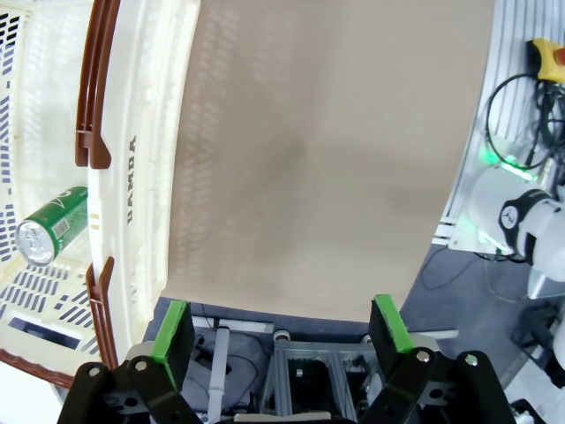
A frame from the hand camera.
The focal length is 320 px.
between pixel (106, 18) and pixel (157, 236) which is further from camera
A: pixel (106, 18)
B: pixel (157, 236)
B: pixel (157, 236)
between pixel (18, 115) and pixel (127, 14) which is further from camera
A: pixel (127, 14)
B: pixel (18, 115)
B: pixel (18, 115)
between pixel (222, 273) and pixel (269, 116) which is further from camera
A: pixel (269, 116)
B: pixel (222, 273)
B: pixel (222, 273)
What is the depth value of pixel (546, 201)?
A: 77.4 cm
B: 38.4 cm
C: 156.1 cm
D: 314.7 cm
B: 38.4 cm
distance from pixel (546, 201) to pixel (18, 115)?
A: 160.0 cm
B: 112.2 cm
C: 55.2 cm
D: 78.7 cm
D: 78.7 cm
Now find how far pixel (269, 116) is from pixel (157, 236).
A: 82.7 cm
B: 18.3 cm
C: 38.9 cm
B: 18.3 cm
